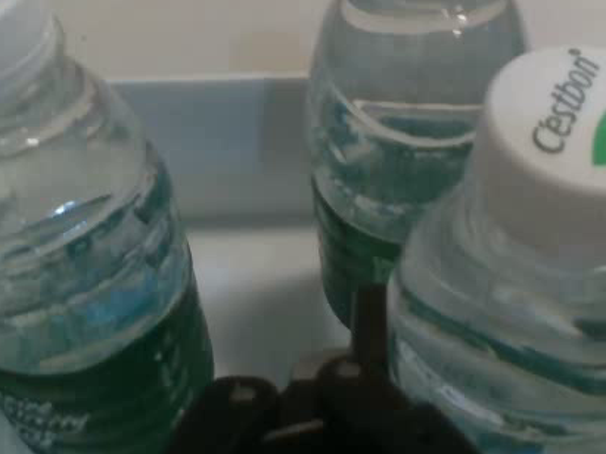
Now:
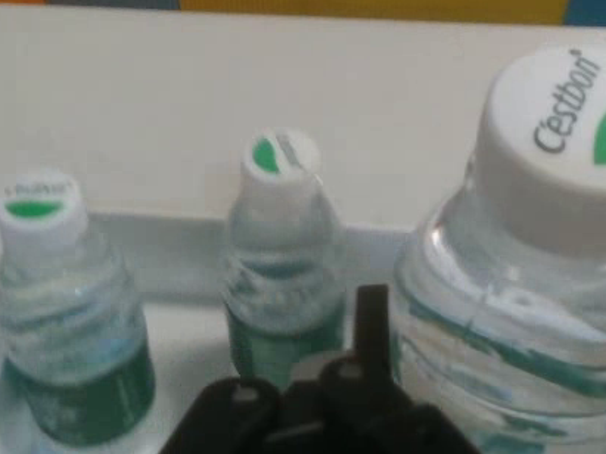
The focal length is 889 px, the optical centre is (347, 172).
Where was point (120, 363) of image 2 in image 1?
[151, 325]
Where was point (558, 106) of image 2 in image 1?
moved
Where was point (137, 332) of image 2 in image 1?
[178, 270]
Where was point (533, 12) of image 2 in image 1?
out of view
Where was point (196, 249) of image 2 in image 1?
[245, 136]
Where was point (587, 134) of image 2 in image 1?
moved
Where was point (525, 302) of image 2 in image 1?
moved
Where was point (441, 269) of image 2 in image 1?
moved
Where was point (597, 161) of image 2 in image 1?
moved
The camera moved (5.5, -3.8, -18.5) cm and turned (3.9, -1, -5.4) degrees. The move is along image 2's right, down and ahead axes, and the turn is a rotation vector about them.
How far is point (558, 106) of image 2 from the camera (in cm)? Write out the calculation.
Match in image 1: it moved, so can't triangulate
Depth by eye ~ 13.7 cm
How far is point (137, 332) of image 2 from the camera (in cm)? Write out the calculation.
Match in image 1: (178, 270)
Lens distortion: small
With the camera's turn undone = (178, 270) rotated by (-3.9, 1, 5.4) degrees = (181, 316)
Parallax in x = 181 - 137 = 44 px
Pixels from centre = 181 - 347 = -166 px
Depth = (focal length * move right - pixels from centre * move ahead) / parallax = (889 * 5.5 - (-166) * (-18.5)) / 44 = (4889.5 - 3071) / 44 = 1818.5 / 44 = 41.3 cm
